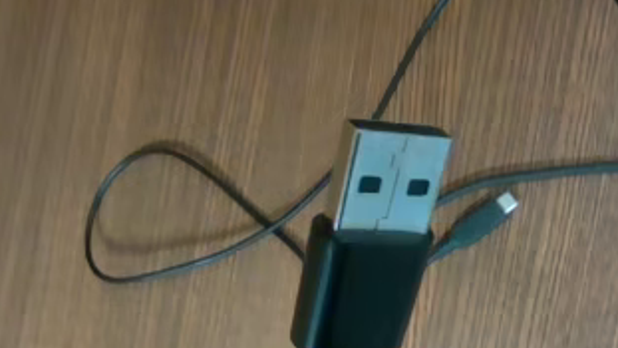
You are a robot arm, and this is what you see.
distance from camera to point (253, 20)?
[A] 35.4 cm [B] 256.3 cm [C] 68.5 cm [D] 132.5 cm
A

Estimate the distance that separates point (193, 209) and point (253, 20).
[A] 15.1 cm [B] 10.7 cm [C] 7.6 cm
B

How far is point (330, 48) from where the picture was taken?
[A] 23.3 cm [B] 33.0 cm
B

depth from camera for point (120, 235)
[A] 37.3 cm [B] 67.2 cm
A

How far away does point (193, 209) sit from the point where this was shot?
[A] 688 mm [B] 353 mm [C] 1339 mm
B

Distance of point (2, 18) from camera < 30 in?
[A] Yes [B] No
A

